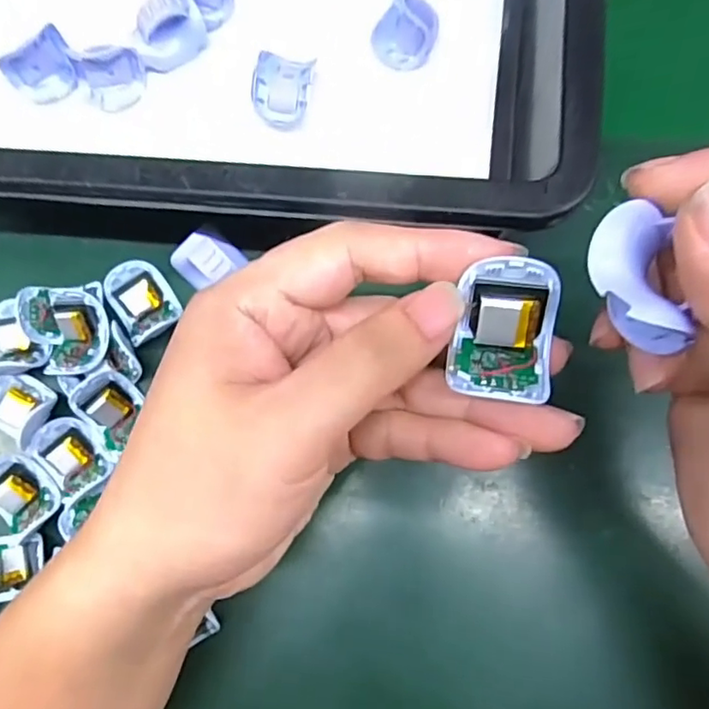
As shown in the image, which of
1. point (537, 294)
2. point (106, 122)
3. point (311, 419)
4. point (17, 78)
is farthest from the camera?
point (106, 122)

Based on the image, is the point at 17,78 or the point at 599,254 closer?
the point at 599,254

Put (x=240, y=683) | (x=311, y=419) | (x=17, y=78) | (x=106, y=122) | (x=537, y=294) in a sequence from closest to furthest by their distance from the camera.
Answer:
(x=311, y=419), (x=537, y=294), (x=240, y=683), (x=17, y=78), (x=106, y=122)

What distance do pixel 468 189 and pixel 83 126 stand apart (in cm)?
28.4

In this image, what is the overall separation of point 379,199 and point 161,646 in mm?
181

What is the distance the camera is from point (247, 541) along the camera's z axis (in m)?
0.162

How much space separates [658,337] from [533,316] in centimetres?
3.4

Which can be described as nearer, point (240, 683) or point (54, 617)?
point (54, 617)

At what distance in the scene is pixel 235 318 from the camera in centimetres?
17.4

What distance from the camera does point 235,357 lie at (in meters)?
0.170

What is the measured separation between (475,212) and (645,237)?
0.256ft

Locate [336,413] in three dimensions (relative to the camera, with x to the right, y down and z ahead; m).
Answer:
(-0.005, 0.016, 0.161)

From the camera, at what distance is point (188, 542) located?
0.521 feet

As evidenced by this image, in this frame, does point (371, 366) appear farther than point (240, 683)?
No

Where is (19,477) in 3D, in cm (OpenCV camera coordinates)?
(-16.7, 6.1, 28.2)

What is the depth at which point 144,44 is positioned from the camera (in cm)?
31.5

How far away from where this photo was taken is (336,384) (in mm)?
163

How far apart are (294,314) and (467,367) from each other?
0.055m

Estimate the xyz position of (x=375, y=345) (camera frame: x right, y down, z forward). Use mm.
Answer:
(6, -2, 169)

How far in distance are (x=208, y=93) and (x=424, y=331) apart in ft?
0.897

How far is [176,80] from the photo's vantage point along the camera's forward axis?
370 mm

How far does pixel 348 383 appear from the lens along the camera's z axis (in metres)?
0.163

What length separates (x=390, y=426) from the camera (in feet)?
0.625
